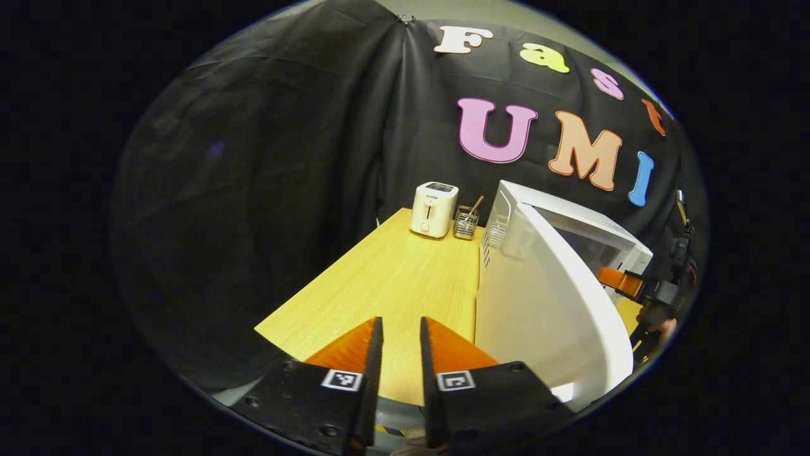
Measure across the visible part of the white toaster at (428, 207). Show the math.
Physical size: about 12.9 cm
Opposite edges: (413, 204), (453, 214)
Apparent size = sqrt((453 - 413)^2 + (214 - 204)^2) = 41 px
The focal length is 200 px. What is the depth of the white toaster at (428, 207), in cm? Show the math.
Distance = focal length * physical size / apparent size = 200 * 12.9 / 41 = 62.9 cm
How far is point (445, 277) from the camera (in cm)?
46.0
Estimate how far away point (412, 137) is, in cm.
76.8
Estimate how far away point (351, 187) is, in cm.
75.2
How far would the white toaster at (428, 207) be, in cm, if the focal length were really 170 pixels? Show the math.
Distance = focal length * physical size / apparent size = 170 * 12.9 / 41 = 53.5 cm
